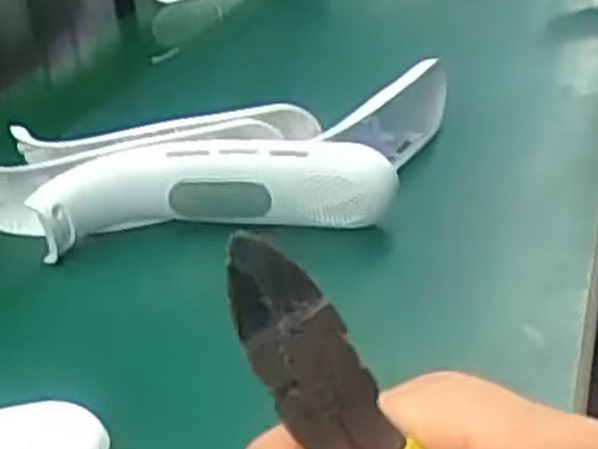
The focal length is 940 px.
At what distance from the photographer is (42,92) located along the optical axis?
167.7 centimetres

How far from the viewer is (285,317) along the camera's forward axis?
0.182m

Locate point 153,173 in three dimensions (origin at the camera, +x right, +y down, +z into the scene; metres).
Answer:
(-0.083, -0.029, 0.537)

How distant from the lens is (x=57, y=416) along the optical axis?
36.5 centimetres

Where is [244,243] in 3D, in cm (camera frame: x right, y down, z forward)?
(-1.0, 0.4, 17.3)

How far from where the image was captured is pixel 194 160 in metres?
0.538

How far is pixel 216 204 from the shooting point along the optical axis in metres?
0.547

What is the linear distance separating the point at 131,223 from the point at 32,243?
61 millimetres

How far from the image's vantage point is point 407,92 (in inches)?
23.52

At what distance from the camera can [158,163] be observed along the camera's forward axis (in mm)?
539

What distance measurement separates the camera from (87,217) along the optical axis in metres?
0.552

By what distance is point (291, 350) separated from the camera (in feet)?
0.574

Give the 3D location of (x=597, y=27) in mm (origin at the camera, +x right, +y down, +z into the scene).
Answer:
(263, -172, 868)
